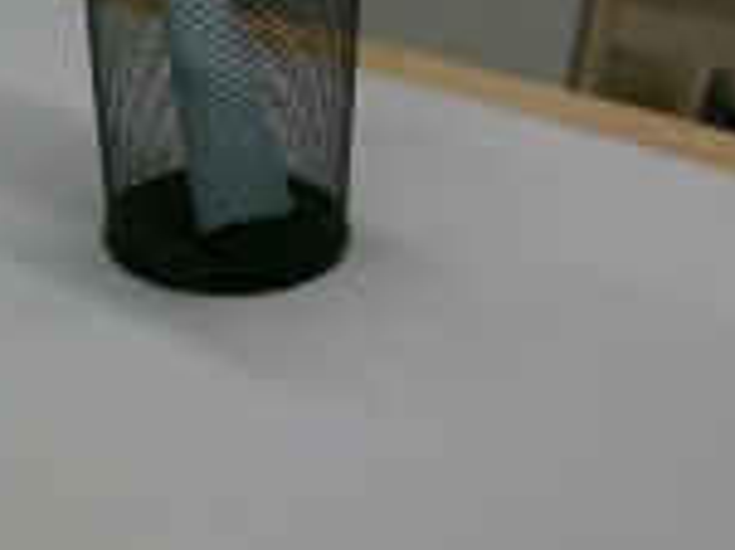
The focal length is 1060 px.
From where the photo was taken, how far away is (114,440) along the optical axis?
0.260 m

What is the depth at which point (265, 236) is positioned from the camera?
0.321m

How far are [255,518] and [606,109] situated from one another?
1.176 ft

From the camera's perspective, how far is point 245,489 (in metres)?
0.249

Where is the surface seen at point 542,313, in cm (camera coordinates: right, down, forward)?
(5.2, 1.2, 33.0)

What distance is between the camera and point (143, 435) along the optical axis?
0.861 feet

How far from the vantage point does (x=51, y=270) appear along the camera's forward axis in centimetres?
33.1

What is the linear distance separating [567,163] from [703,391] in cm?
15.1

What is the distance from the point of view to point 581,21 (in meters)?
1.542

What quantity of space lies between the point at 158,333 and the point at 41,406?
4.6 cm

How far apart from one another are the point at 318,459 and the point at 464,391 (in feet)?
0.167

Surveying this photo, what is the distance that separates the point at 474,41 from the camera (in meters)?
1.630

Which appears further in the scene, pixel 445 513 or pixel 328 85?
pixel 328 85

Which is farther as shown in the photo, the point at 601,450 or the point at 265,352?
the point at 265,352

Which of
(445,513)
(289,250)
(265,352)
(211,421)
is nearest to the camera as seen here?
(445,513)

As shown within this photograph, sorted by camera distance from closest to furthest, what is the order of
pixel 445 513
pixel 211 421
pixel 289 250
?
1. pixel 445 513
2. pixel 211 421
3. pixel 289 250

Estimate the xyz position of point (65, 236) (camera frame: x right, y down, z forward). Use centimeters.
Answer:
(-10.3, -1.3, 35.2)

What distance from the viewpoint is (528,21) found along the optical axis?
1.576 metres

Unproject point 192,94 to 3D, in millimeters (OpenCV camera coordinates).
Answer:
(-49, -49, 295)

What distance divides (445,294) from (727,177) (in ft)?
0.493

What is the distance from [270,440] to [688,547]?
10.1cm

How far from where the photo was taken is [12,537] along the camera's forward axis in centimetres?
22.6

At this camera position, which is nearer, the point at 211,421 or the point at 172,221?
the point at 211,421
